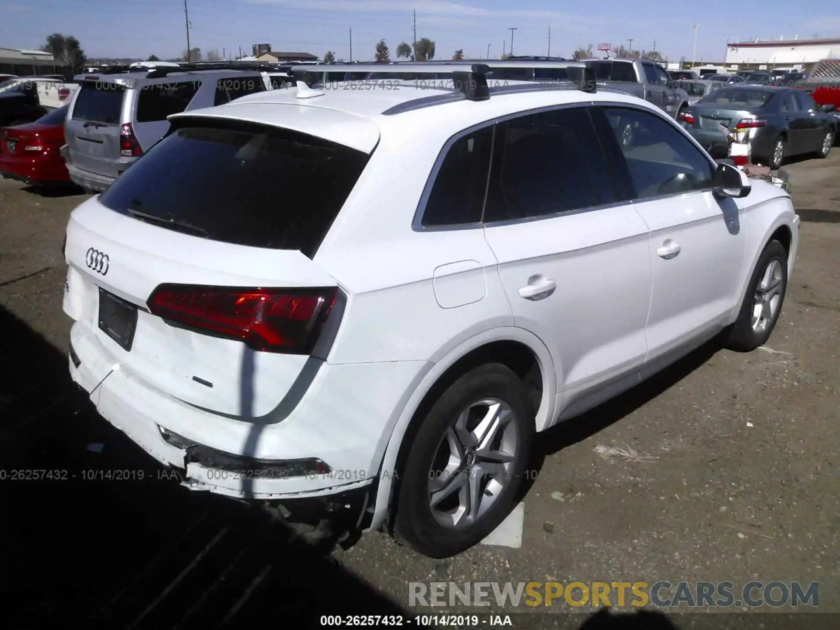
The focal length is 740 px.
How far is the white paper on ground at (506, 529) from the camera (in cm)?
330.5
